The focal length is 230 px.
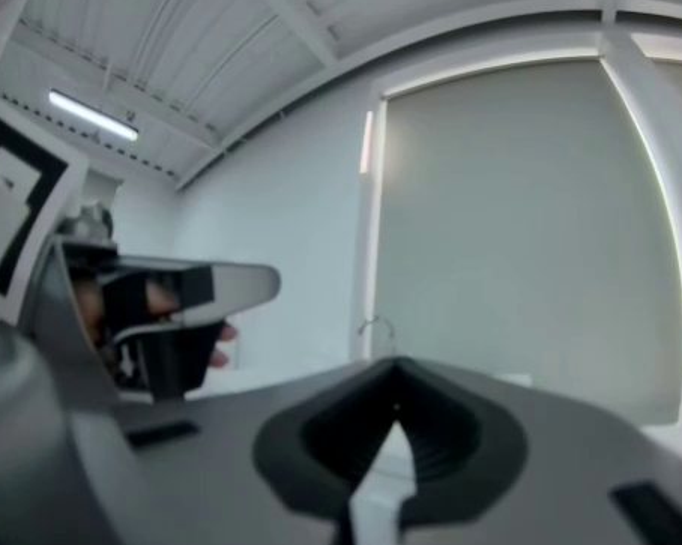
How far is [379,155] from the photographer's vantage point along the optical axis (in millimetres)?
1307

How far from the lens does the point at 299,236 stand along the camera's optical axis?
1.401 meters

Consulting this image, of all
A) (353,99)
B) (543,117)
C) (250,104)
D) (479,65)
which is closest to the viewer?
(543,117)

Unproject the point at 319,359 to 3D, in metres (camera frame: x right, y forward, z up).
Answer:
(-0.119, 1.150, -0.441)

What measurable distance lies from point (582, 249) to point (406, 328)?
88.2cm

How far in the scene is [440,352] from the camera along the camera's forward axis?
0.952m

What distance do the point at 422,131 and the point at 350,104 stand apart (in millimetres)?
587

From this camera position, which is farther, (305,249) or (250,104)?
(250,104)

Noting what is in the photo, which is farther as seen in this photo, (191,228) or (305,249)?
(191,228)

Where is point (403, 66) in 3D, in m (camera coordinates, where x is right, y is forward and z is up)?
(0.350, 1.138, 1.389)

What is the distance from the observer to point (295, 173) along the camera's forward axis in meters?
1.573

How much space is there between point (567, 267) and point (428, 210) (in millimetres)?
710

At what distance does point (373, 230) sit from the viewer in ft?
4.071

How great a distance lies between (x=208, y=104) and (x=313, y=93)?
4.174 feet

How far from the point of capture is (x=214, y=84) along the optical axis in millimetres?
1748

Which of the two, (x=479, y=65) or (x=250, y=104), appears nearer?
(x=479, y=65)

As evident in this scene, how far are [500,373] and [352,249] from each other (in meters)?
0.889

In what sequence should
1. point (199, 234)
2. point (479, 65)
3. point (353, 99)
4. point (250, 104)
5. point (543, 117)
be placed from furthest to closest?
point (199, 234)
point (250, 104)
point (353, 99)
point (479, 65)
point (543, 117)

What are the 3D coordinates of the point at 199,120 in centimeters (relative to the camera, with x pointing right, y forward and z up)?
(-180.1, 228.1, 173.3)

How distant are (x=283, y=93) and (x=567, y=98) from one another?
6.876 feet

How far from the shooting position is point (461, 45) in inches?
34.55

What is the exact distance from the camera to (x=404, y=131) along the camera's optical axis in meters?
1.237

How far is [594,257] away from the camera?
0.566 metres
